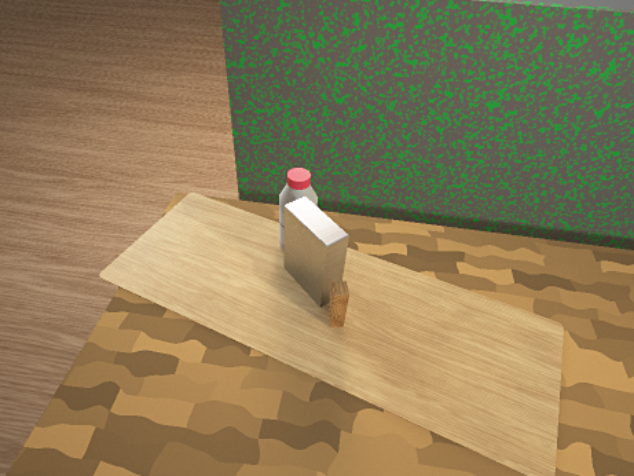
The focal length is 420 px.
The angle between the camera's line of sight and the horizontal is 44°.
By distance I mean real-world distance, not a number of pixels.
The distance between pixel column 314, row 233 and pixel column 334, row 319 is 11.3cm.
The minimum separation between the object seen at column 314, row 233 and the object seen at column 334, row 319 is 1.4cm.
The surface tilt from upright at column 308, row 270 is 0°.
